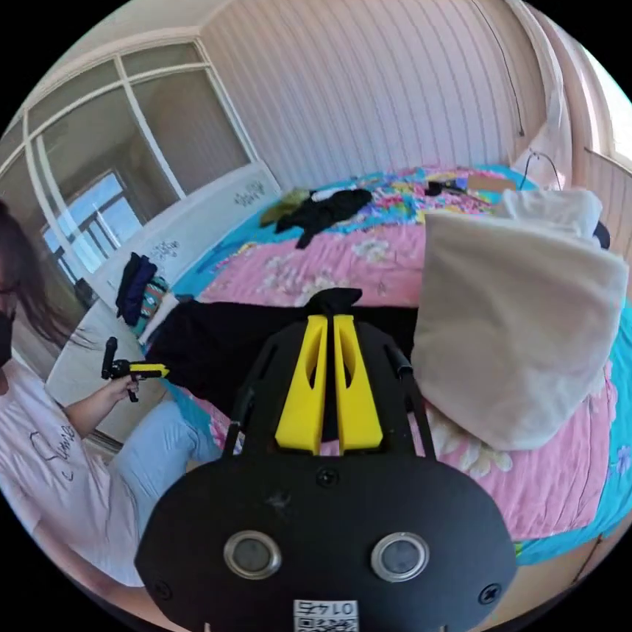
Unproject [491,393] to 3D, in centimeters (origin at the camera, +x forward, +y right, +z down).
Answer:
(21.6, 24.4, 11.1)

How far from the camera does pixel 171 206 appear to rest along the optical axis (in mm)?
1396

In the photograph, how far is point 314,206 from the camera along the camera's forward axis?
131.9 cm

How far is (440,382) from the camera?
0.301 metres

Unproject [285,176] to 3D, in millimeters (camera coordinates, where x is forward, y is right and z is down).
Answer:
(2066, -374, -1595)

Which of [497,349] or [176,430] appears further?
[176,430]

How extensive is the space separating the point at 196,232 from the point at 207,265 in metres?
0.388

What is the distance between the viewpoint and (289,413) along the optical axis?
2.65 inches

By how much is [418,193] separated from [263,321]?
1.089 meters

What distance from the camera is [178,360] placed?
0.752 meters

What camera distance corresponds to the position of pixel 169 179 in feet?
4.441

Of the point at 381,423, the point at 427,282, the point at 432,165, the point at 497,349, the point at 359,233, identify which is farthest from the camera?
the point at 432,165

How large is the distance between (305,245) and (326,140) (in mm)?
1385

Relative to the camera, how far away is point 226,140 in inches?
69.86

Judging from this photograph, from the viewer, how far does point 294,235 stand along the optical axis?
1172 mm

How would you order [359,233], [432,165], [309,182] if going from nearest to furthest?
[359,233]
[432,165]
[309,182]

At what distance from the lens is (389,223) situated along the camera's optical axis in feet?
2.847

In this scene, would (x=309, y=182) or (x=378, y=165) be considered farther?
(x=309, y=182)

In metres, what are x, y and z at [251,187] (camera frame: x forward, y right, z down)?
(1.922, -0.706, -1.363)

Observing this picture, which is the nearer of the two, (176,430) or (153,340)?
(176,430)

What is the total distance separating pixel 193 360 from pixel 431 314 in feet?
2.586

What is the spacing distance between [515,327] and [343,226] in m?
0.959

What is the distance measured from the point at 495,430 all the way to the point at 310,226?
1.191 meters
